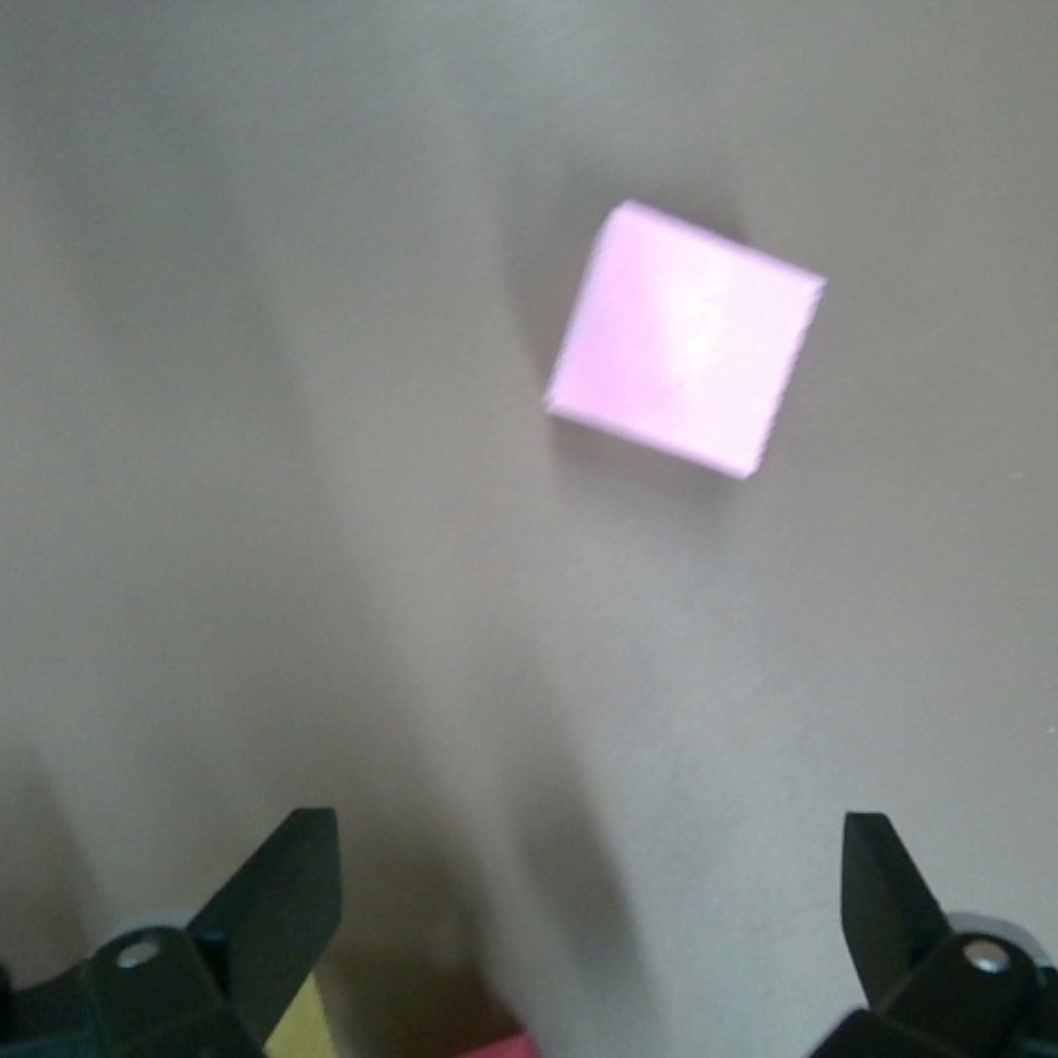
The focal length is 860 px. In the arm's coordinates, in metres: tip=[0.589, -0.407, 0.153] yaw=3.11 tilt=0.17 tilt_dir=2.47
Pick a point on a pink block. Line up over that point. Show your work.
Pink block: pixel (688, 325)
Spot straight below the gripper: (557, 627)
Error right in the image ≈ 0.040 m
Error up in the image ≈ 0.105 m
Image right, in the arm's axes = (cos(yaw), sin(yaw)) = (cos(3.11), sin(3.11)) = (-1.000, 0.032)
Image up, in the arm's axes = (-sin(yaw), cos(yaw)) = (-0.032, -1.000)
Move = error right × image right + error up × image up = 0.040 × (-1.000, 0.032) + 0.105 × (-0.032, -1.000) = (-0.043, -0.104) m
Goal = tip + move = (0.589, -0.407) + (-0.043, -0.104) = (0.546, -0.511) m
Length of the move = √((-0.043)² + (-0.104)²) = 0.113 m
Lined up to begin with (within 0.02 m)? 0.113 ≥ 0.02, so no
